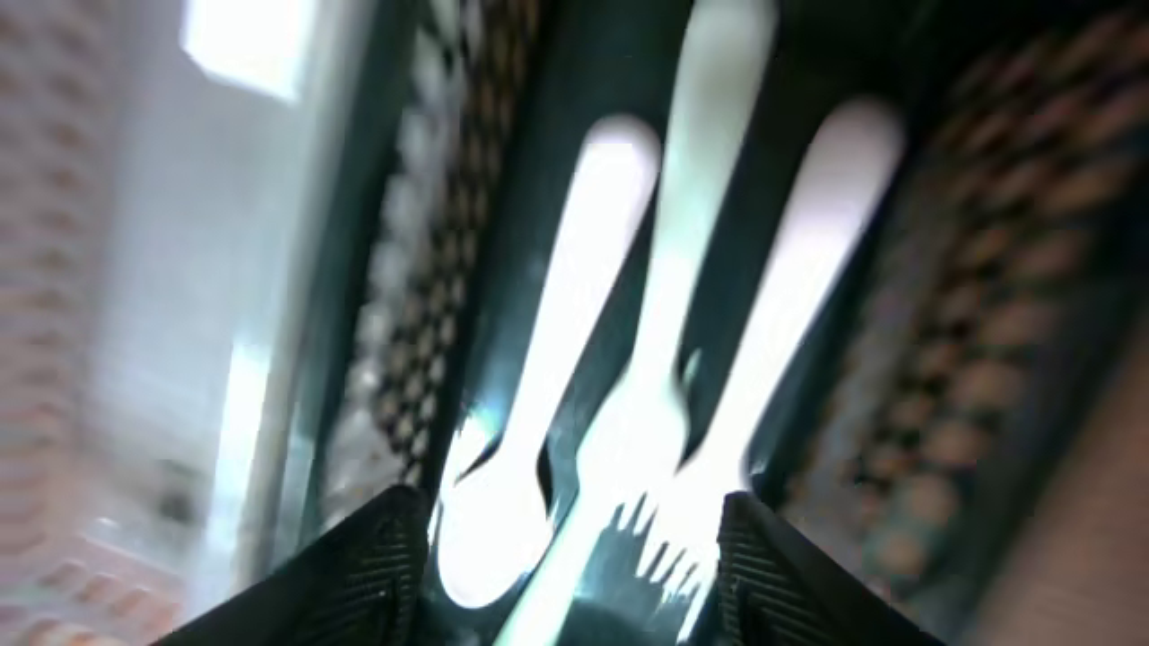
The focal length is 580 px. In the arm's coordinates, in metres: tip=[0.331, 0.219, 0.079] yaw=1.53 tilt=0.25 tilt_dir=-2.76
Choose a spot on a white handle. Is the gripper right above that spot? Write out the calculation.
White handle: at (616, 171)
Where the gripper would land: (598, 380)
Gap right in the picture ≈ 0.004 m
Gap up in the picture ≈ 0.061 m
Picture right, in the arm's axes = (cos(yaw), sin(yaw)) = (cos(1.53), sin(1.53)) = (0.041, 0.999)
Picture up, in the arm's axes = (-sin(yaw), cos(yaw)) = (-0.999, 0.041)
Move = gap right × picture right + gap up × picture up = 0.004 × (0.041, 0.999) + 0.061 × (-0.999, 0.041) = (-0.061, 0.006) m
New position = tip + move = (0.331, 0.219) + (-0.061, 0.006) = (0.270, 0.225) m
Distance to move = √((-0.061)² + 0.006²) = 0.061 m
Lined up (within 0.02 m)? 0.061 ≥ 0.02, so no
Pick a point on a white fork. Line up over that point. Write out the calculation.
White fork: at (855, 146)
Where the gripper would land: (598, 380)
Gap right in the picture ≈ 0.067 m
Gap up in the picture ≈ 0.068 m
Picture right, in the arm's axes = (cos(yaw), sin(yaw)) = (cos(1.53), sin(1.53)) = (0.041, 0.999)
Picture up, in the arm's axes = (-sin(yaw), cos(yaw)) = (-0.999, 0.041)
Move = gap right × picture right + gap up × picture up = 0.067 × (0.041, 0.999) + 0.068 × (-0.999, 0.041) = (-0.065, 0.070) m
New position = tip + move = (0.331, 0.219) + (-0.065, 0.070) = (0.266, 0.289) m
Distance to move = √((-0.065)² + 0.070²) = 0.096 m
Lined up before moving (within 0.02 m)? 0.096 ≥ 0.02, so no
